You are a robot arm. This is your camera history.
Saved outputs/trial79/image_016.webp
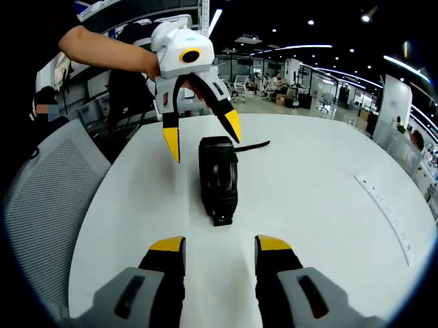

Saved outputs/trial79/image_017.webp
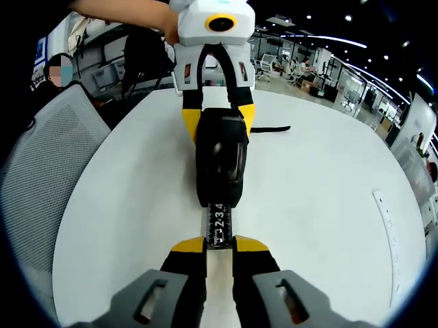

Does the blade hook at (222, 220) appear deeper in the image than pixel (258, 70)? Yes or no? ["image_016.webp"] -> No.
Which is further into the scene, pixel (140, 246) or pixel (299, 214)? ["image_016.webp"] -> Pixel (299, 214).
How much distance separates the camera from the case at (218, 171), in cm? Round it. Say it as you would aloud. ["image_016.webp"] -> Sixteen centimetres.
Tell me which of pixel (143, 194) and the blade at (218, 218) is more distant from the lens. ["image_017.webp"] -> Pixel (143, 194).
